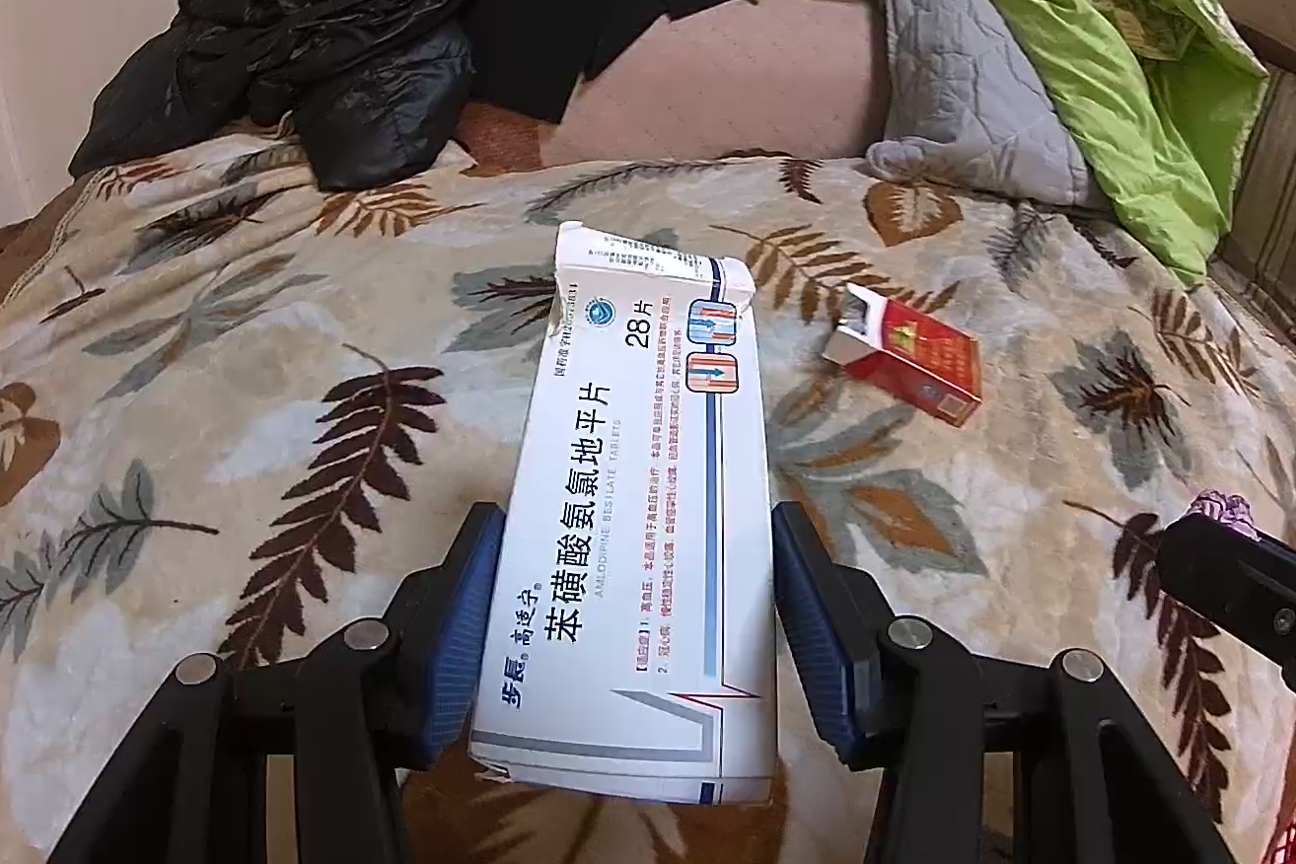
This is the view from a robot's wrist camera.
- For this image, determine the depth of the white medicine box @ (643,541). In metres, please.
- It's roughly 0.106 m from the lens.
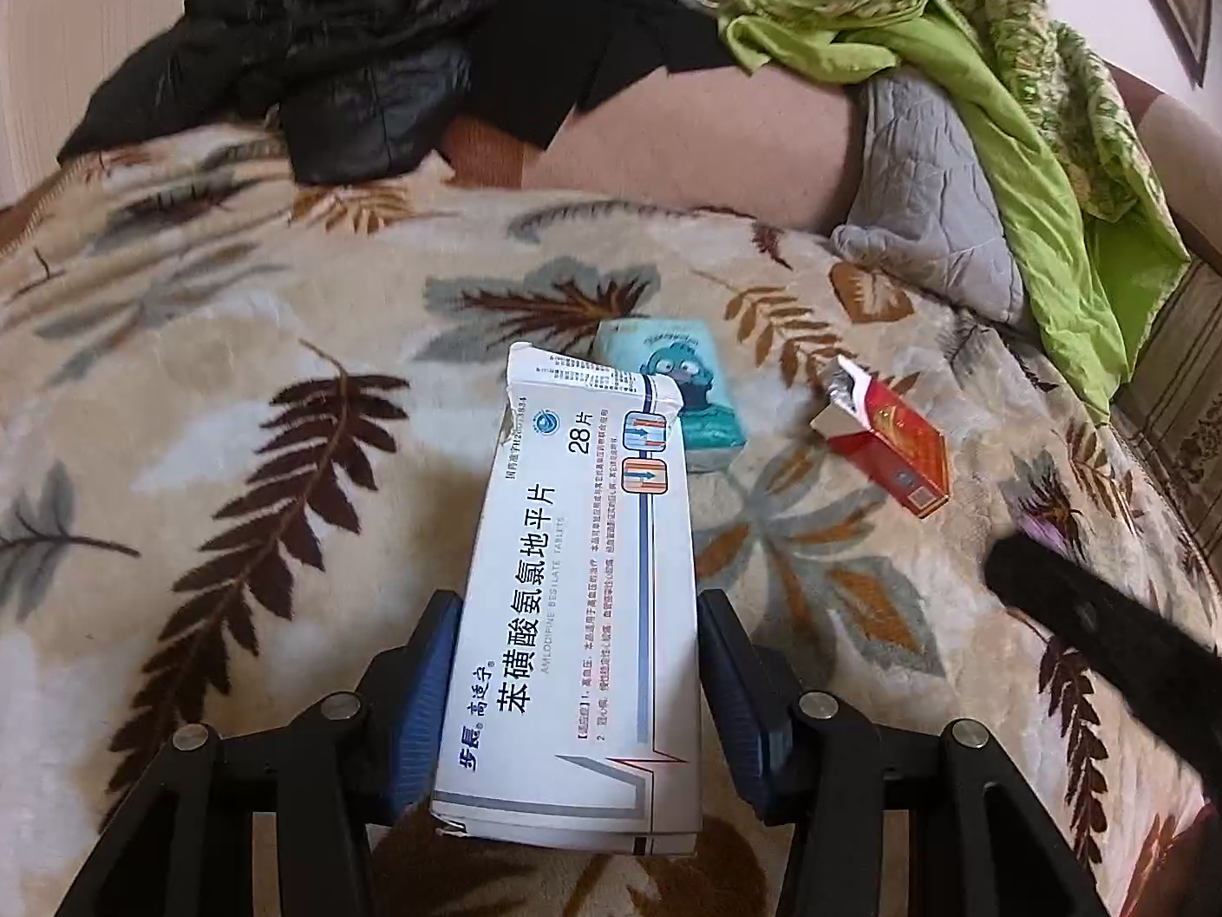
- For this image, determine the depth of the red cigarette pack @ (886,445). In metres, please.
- It's roughly 0.237 m from the lens.
